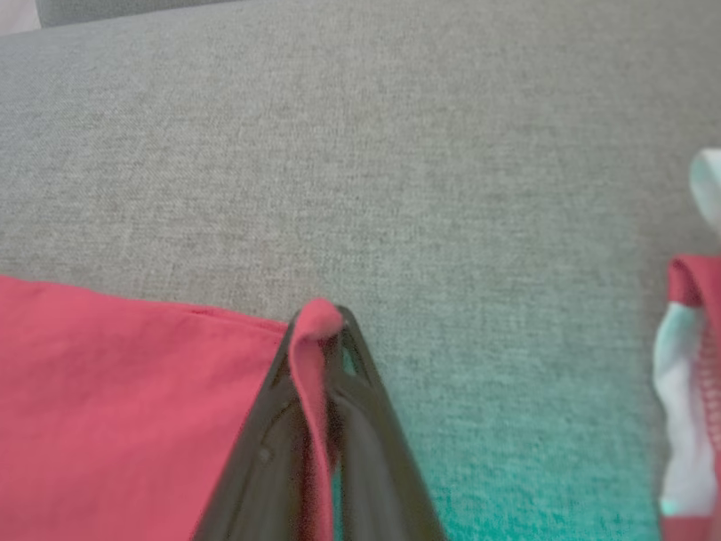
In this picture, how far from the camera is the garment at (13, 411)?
Approx. 89mm
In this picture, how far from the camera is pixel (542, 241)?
Approx. 113mm
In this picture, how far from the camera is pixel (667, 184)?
Approx. 121mm
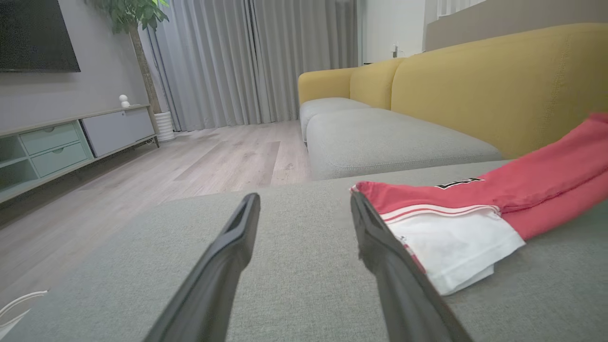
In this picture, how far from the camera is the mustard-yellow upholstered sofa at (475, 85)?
Approx. 844mm
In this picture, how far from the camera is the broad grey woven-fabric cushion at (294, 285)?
Approx. 234mm
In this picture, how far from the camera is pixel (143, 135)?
Approx. 2434mm
